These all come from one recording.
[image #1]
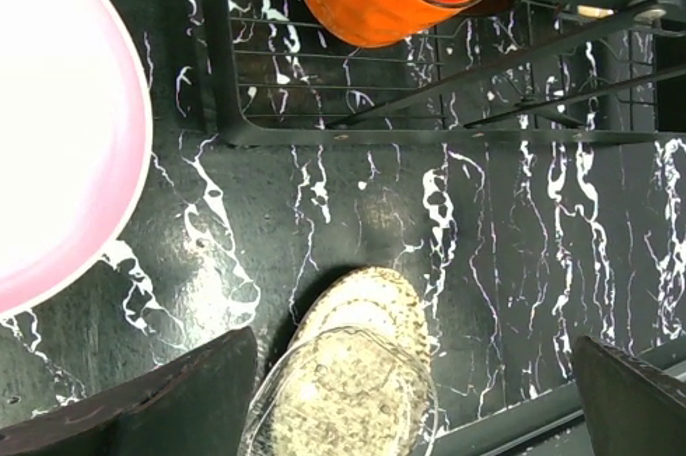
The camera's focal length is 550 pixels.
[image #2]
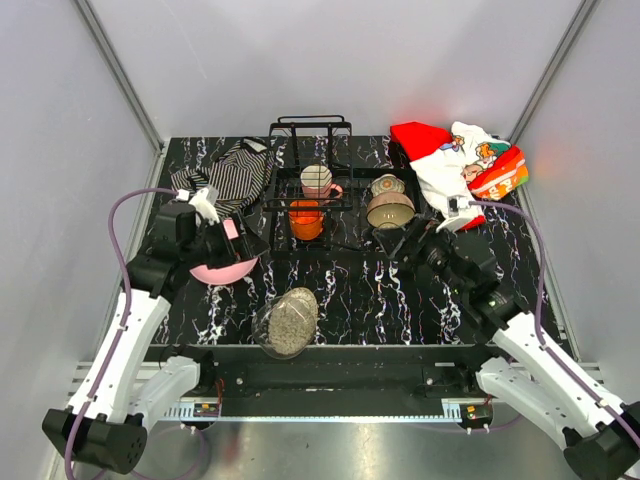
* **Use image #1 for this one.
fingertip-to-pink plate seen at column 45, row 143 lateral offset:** 7.2 inches left.
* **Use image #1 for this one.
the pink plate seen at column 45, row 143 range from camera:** 10.4 inches.
